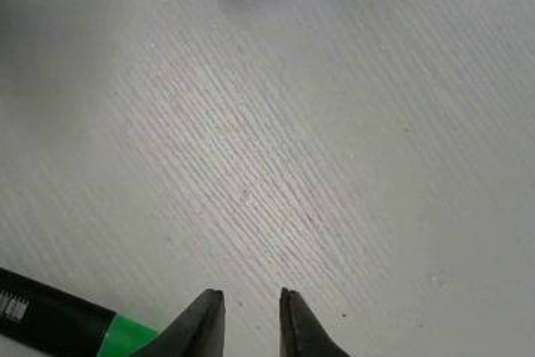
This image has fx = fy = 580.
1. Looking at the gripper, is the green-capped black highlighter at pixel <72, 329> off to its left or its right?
left
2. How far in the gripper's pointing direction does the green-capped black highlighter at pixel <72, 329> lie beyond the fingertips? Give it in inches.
1.7
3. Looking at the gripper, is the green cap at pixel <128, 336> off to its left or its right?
left
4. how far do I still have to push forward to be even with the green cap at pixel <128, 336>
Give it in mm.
44
